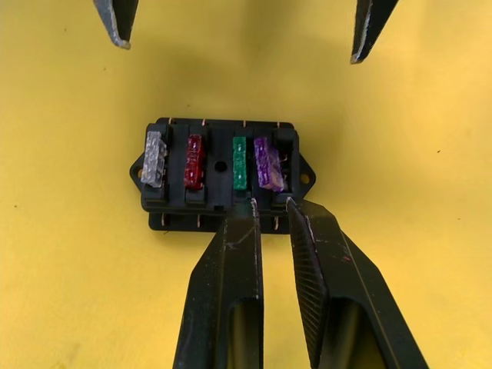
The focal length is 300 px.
Prompt: How much length does the purple fuse @ (270,180) have? I need it in centimeters. Digits only.
Response: 2.3

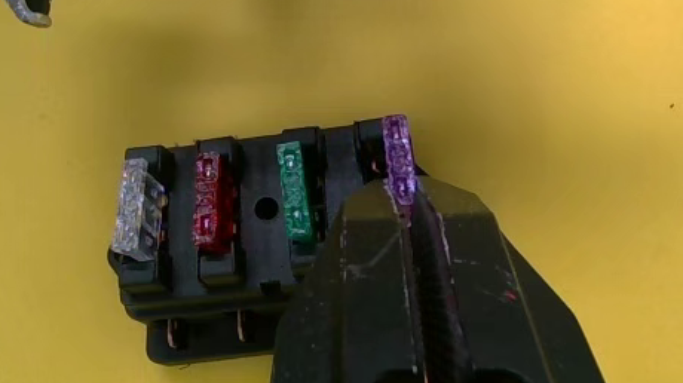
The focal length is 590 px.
Prompt: How much length does the red fuse @ (214,190) have? I need it in centimeters. Digits only.
Response: 2.0

